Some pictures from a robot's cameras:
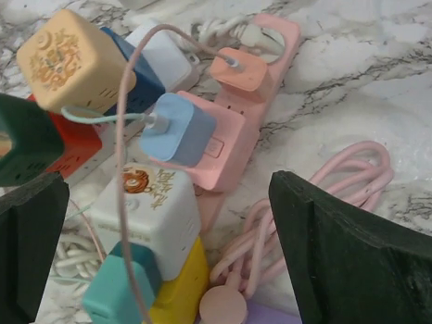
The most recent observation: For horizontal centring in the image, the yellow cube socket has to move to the right.
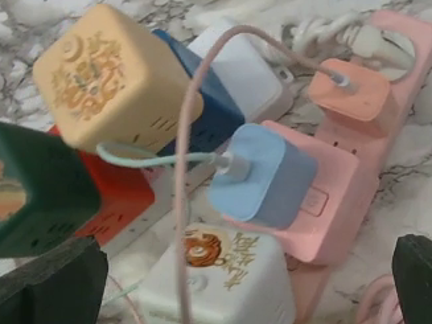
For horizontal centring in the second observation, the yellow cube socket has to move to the right.
